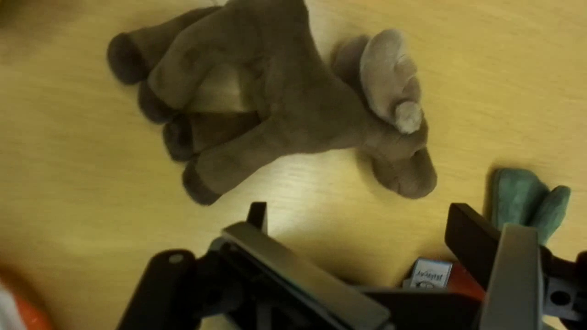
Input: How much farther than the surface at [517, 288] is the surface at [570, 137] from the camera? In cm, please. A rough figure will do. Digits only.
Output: 22
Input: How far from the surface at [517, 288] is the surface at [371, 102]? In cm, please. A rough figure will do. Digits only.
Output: 14
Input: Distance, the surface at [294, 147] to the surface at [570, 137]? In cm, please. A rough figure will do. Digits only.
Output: 27
